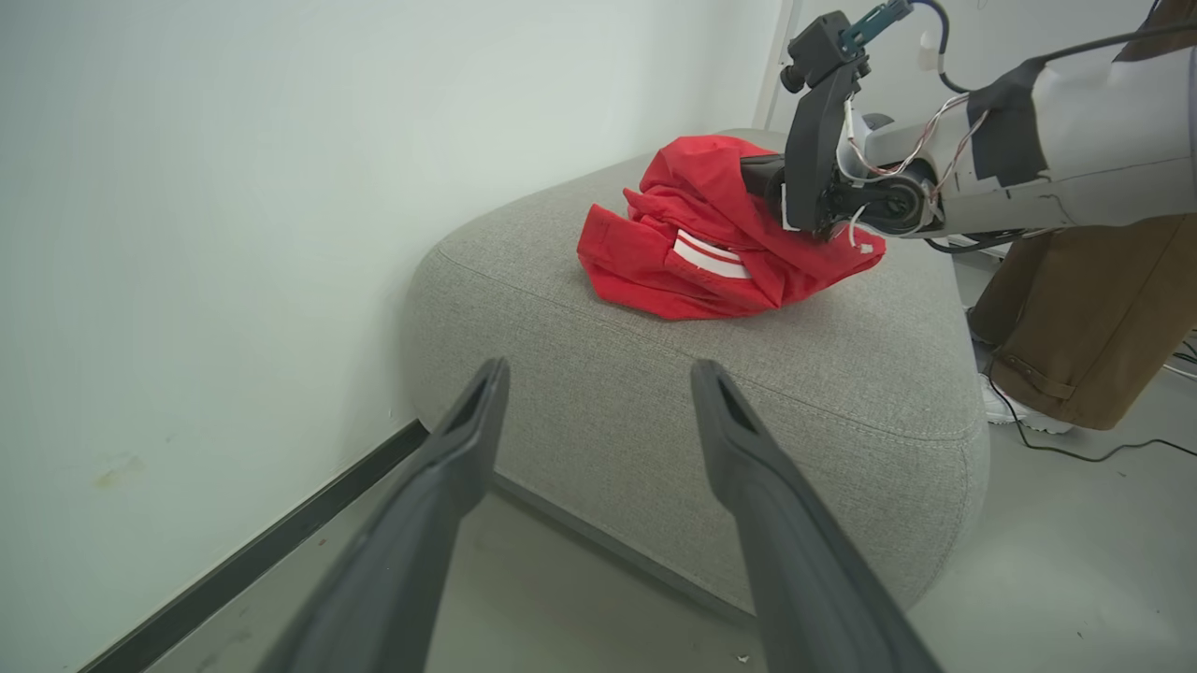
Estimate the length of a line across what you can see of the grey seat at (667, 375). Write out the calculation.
True size ≈ 52.3 cm
Endpoints: (407, 293), (987, 477)
Size in the image = √((987 - 407)² + (477 - 293)²) = 608 px
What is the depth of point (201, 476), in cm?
39.2
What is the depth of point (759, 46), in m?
1.219
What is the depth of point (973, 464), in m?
0.323
